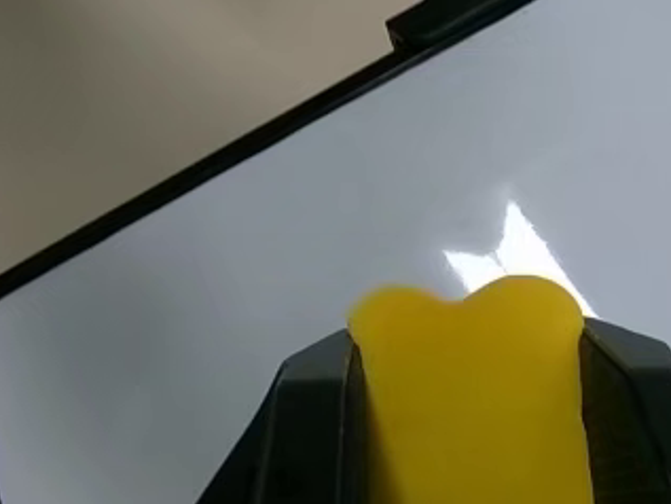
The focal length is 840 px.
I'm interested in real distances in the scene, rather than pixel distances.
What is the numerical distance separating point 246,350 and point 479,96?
0.178 ft

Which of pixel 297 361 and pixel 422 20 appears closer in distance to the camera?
pixel 297 361

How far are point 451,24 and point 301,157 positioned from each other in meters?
0.034

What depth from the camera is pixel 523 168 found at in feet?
0.413

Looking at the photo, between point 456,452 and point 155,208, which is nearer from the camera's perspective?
point 456,452

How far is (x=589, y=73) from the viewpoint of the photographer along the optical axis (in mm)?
130

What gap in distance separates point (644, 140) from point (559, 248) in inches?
0.85

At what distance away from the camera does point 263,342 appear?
12.4 centimetres

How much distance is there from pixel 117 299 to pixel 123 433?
0.86 inches

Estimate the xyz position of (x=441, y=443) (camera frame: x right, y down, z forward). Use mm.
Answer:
(12, 21, 91)

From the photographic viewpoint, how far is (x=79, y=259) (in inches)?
5.45

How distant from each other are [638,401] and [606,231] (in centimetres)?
4.7

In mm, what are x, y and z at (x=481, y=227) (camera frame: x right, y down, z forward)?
(22, -4, 123)

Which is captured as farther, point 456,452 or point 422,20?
point 422,20

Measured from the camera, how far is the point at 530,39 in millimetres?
135

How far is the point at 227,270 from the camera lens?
0.430ft

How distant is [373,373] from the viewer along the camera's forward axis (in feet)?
0.315

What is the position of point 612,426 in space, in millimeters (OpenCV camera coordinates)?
(28, 17, 81)

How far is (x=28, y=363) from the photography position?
13.2 centimetres

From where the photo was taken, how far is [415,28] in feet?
0.463

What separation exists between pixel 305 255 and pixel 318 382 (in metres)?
0.046
